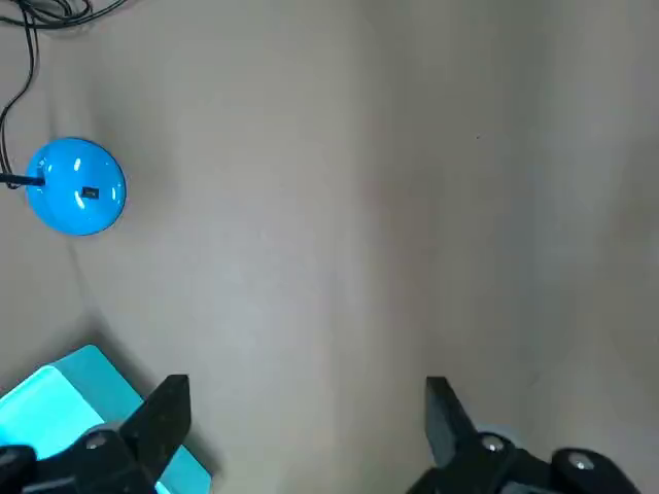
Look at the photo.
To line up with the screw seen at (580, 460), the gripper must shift right.
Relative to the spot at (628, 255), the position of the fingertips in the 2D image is lower.
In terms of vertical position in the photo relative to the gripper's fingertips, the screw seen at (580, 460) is further down.
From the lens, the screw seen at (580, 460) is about 88 mm away.
